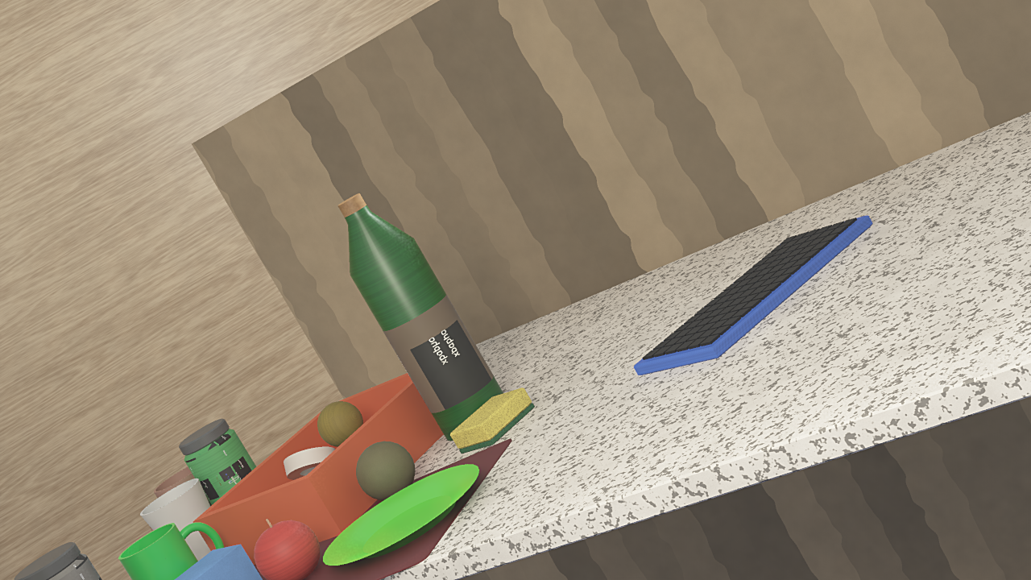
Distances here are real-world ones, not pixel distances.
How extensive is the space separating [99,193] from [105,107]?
8.36 inches

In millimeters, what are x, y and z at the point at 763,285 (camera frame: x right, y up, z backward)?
(272, 5, -1883)

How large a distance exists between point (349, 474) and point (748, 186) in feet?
2.202

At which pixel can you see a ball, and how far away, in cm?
(338, 422), 209.2 cm

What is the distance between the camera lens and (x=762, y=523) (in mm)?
2452

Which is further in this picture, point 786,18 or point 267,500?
point 786,18

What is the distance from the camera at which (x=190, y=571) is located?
1899mm

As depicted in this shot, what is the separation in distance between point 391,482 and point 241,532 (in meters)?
0.212

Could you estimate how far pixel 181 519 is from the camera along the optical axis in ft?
7.011

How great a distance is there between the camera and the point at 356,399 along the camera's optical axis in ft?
7.275

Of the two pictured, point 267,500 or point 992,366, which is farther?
point 267,500

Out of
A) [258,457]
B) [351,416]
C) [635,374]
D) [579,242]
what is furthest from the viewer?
[258,457]

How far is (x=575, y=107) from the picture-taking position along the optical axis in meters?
2.314

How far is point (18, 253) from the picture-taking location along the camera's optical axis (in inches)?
163.15

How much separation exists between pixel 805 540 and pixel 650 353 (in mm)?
685

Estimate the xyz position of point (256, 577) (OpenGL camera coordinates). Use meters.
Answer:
(-0.286, -0.317, -1.896)

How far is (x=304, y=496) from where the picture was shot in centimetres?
192.0

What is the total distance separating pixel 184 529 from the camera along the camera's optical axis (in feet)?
6.441
